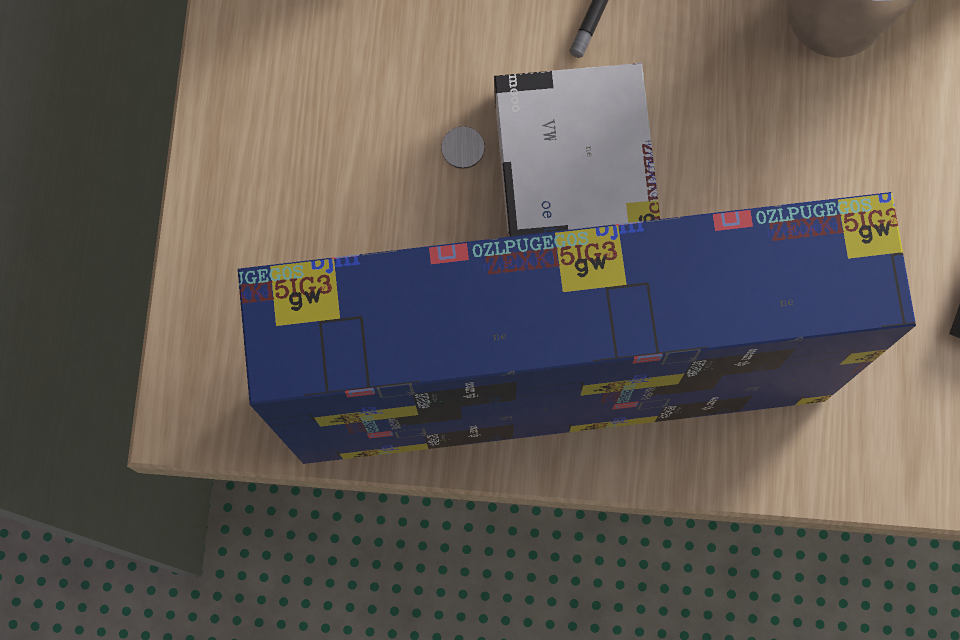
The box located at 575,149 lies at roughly 809 mm from the camera.
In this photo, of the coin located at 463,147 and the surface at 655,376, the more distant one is the coin located at 463,147.
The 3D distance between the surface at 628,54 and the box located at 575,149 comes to 73 mm.
